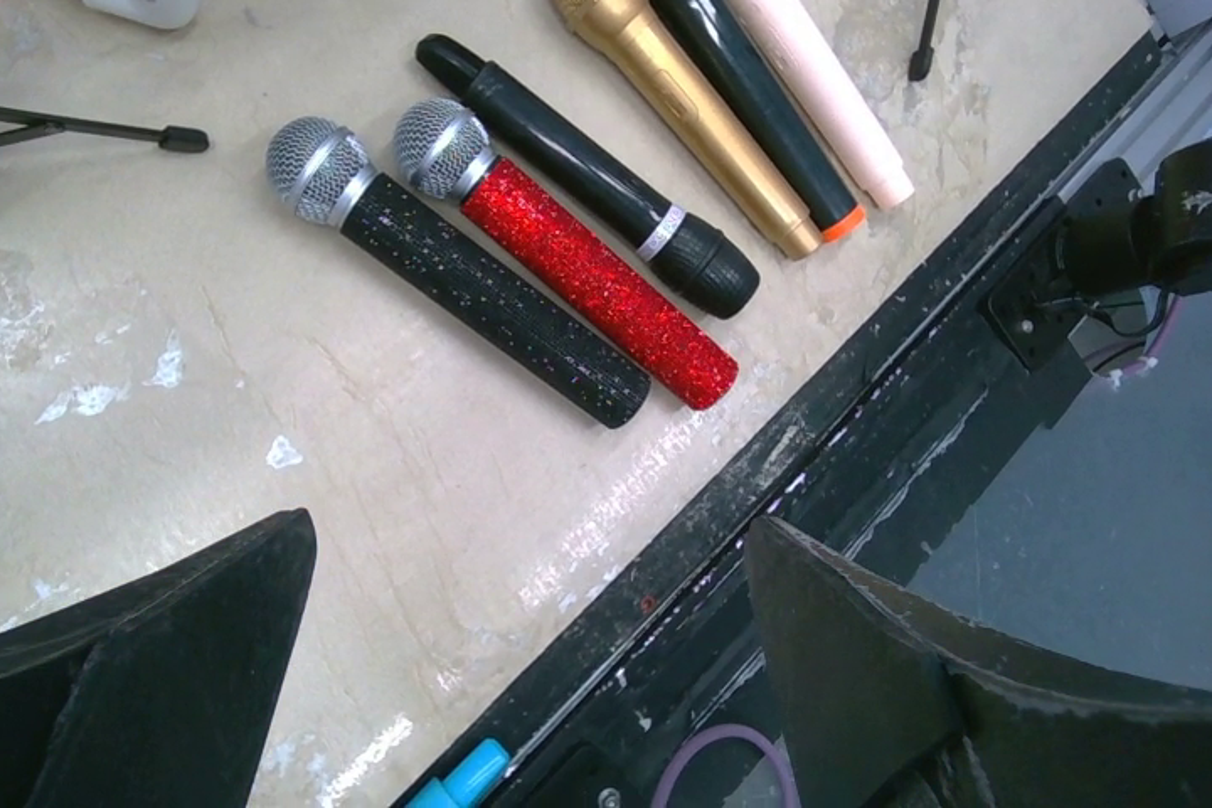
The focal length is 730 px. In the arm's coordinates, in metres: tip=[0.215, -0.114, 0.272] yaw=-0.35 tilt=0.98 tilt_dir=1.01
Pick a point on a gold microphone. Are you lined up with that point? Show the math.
Gold microphone: at (652, 68)
Spot straight below the gripper: (408, 499)
Error right in the image: about 0.132 m
Error up in the image: about 0.255 m
Image right, in the arm's axes = (cos(yaw), sin(yaw)) = (cos(-0.35), sin(-0.35)) = (0.939, -0.343)
Image up, in the arm's axes = (-sin(yaw), cos(yaw)) = (0.343, 0.939)
Move = error right * image right + error up * image up = 0.132 * (0.939, -0.343) + 0.255 * (0.343, 0.939) = (0.211, 0.194) m
Goal = tip + move = (0.215, -0.114) + (0.211, 0.194) = (0.426, 0.080) m
Distance to move = sqrt(0.211^2 + 0.194^2) = 0.287 m
Lined up (within 0.02 m)? 0.287 >= 0.02, so no
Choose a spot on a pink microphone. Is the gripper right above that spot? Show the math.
Pink microphone: at (790, 59)
Spot straight below the gripper: (408, 499)
Error right in the image: about 0.227 m
Error up in the image: about 0.279 m
Image right, in the arm's axes = (cos(yaw), sin(yaw)) = (cos(-0.35), sin(-0.35)) = (0.939, -0.343)
Image up, in the arm's axes = (-sin(yaw), cos(yaw)) = (0.343, 0.939)
Move = error right * image right + error up * image up = 0.227 * (0.939, -0.343) + 0.279 * (0.343, 0.939) = (0.309, 0.184) m
Goal = tip + move = (0.215, -0.114) + (0.309, 0.184) = (0.524, 0.070) m
Distance to move = sqrt(0.309^2 + 0.184^2) = 0.360 m
Lined up (within 0.02 m)? 0.360 >= 0.02, so no
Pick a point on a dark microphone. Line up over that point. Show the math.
Dark microphone: at (330, 186)
Spot straight below the gripper: (408, 499)
Error right in the image: about -0.046 m
Error up in the image: about 0.152 m
Image right, in the arm's axes = (cos(yaw), sin(yaw)) = (cos(-0.35), sin(-0.35)) = (0.939, -0.343)
Image up, in the arm's axes = (-sin(yaw), cos(yaw)) = (0.343, 0.939)
Move = error right * image right + error up * image up = -0.046 * (0.939, -0.343) + 0.152 * (0.343, 0.939) = (0.009, 0.159) m
Goal = tip + move = (0.215, -0.114) + (0.009, 0.159) = (0.224, 0.045) m
Distance to move = sqrt(0.009^2 + 0.159^2) = 0.159 m
Lined up already (within 0.02 m)? 0.159 >= 0.02, so no
